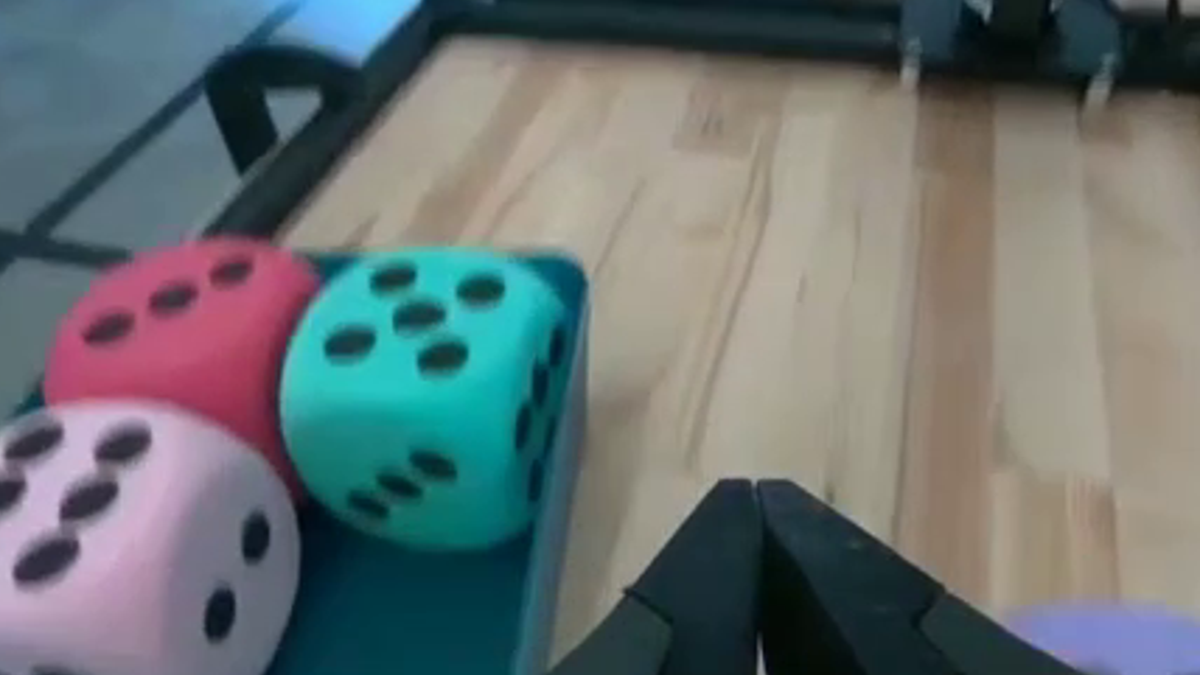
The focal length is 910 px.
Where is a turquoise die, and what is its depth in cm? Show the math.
Pixel: (433, 337)
Edge pixels: (391, 539), (449, 251)
Size in the image = √((449 − 391)² + (539 − 251)²) = 294 px
Real size ≈ 10.3 cm
Distance = focal length × real size / size in the image = 910 × 10.3 / 294 = 31.9 cm
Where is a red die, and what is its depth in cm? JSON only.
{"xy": [178, 329], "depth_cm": 29.7}
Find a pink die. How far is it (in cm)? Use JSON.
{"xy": [96, 555], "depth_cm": 23.7}
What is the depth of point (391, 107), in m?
0.551
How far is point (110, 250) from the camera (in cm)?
186.6
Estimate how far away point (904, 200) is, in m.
0.465
